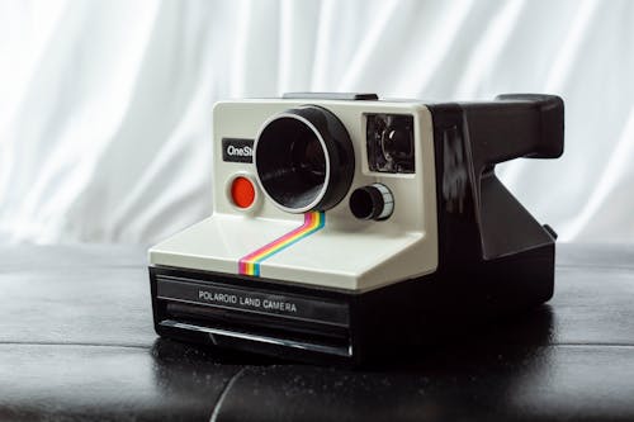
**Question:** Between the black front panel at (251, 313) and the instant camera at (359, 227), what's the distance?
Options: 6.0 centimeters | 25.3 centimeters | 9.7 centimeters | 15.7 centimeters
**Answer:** 6.0 centimeters

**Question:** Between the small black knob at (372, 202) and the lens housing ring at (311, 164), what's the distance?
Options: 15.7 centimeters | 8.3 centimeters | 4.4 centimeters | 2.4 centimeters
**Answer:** 4.4 centimeters

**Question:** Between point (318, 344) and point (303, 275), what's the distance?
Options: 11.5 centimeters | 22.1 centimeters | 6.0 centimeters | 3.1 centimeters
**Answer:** 3.1 centimeters

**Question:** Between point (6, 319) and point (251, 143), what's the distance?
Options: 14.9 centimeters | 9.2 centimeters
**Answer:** 14.9 centimeters

